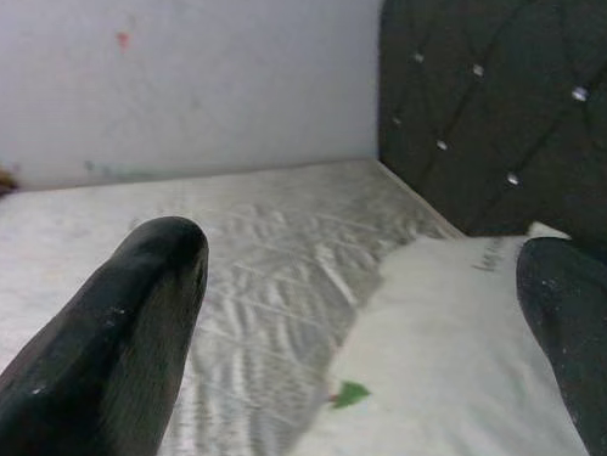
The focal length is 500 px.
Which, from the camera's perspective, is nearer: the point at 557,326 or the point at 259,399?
the point at 557,326

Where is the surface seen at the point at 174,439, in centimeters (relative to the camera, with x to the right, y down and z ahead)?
(-15.6, 25.6, 61.0)

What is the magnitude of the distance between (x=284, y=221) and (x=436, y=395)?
2.403 feet

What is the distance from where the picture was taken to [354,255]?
991 millimetres

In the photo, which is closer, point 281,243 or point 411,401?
point 411,401

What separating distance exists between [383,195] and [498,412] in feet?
2.83

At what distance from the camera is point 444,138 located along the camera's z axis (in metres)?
1.06

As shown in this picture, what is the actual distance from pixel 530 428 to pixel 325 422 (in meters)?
0.19

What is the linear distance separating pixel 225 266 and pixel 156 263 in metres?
0.90

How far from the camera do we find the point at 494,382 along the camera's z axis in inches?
17.73

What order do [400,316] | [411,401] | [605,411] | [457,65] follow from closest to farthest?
[605,411], [411,401], [400,316], [457,65]

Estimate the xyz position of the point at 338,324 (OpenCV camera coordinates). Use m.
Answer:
(0.058, 0.155, 0.799)

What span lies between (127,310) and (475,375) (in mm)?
451

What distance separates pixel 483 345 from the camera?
49.2 cm

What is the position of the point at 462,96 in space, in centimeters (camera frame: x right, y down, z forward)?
(32.2, -26.6, 97.0)

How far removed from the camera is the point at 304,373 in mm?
701

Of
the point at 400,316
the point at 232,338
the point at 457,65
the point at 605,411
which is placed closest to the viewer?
the point at 605,411

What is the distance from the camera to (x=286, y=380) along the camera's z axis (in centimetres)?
69.3

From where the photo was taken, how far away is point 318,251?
1013mm

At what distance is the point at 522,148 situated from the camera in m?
0.81

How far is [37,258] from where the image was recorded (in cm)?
103.0

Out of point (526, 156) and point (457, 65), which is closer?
point (526, 156)

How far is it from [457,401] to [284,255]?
60.1cm
